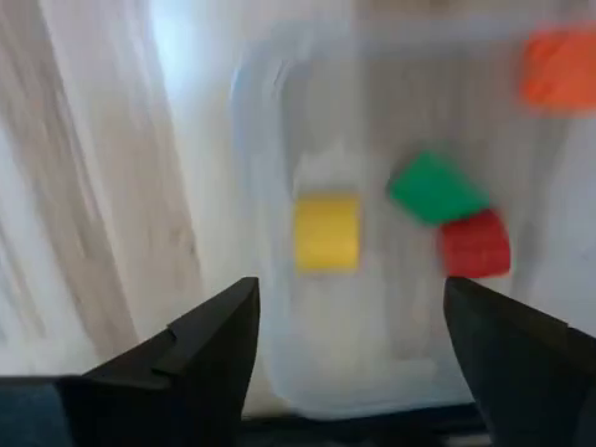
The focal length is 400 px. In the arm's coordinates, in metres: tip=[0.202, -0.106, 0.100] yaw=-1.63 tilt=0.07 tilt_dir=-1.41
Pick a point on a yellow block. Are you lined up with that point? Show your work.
Yellow block: pixel (327, 232)
Going straight down, the gripper lands at: (322, 205)
Error right in the image ≈ 0.002 m
Error up in the image ≈ -0.012 m
Image right, in the arm's axes = (cos(yaw), sin(yaw)) = (cos(-1.63), sin(-1.63)) = (-0.059, -0.998)
Image up, in the arm's axes = (-sin(yaw), cos(yaw)) = (0.998, -0.059)
Move = error right × image right + error up × image up = 0.002 × (-0.059, -0.998) + (-0.012) × (0.998, -0.059) = (-0.012, -0.001) m
New position = tip + move = (0.202, -0.106) + (-0.012, -0.001) = (0.190, -0.107) m
Length of the move = √((-0.012)² + (-0.001)²) = 0.012 m
Lined up (within 0.02 m)? 0.012 < 0.02, so yes
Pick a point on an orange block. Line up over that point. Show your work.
Orange block: pixel (570, 65)
Going straight down, the gripper lands at: (322, 205)
Error right in the image ≈ 0.096 m
Error up in the image ≈ 0.063 m
Image right, in the arm's axes = (cos(yaw), sin(yaw)) = (cos(-1.63), sin(-1.63)) = (-0.059, -0.998)
Image up, in the arm's axes = (-sin(yaw), cos(yaw)) = (0.998, -0.059)
Move = error right × image right + error up × image up = 0.096 × (-0.059, -0.998) + 0.063 × (0.998, -0.059) = (0.057, -0.100) m
New position = tip + move = (0.202, -0.106) + (0.057, -0.100) = (0.259, -0.206) m
Length of the move = √(0.057² + (-0.100)²) = 0.115 m
Lined up to begin with (within 0.02 m)? 0.115 ≥ 0.02, so no
